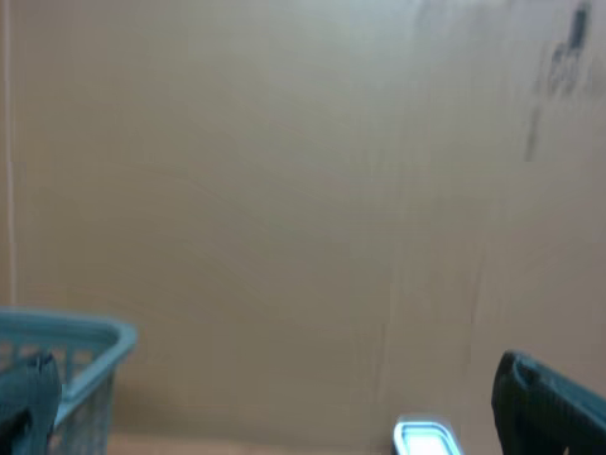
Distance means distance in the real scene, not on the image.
Input: How much distance lies between the spot at pixel [509, 54] and the spot at pixel [393, 422], point to point? Answer in a sentence.
Output: As the crow flies, the spot at pixel [509, 54] to the spot at pixel [393, 422] is 61.4 centimetres.
Input: Does the spot at pixel [529, 173] appear deeper in the image than the spot at pixel [537, 401]?
Output: yes
Input: What's the depth to the spot at pixel [87, 111]? Answer in a sentence.
Output: The spot at pixel [87, 111] has a depth from the camera of 62.2 centimetres.
Input: camera to the spot at pixel [506, 188] distance pls
Answer in a sentence.
Output: The spot at pixel [506, 188] has a depth from the camera of 66.1 centimetres.
Input: I'd like the distance from the camera to the spot at pixel [240, 110]. Use a full sentence.
Output: The distance from the camera to the spot at pixel [240, 110] comes out to 62.8 centimetres.
